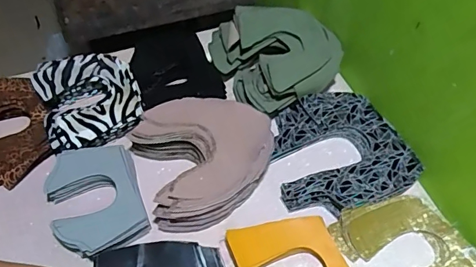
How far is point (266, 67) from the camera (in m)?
0.674
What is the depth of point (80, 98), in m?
0.663
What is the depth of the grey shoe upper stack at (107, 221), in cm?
60.9
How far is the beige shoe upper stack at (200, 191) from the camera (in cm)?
62.6
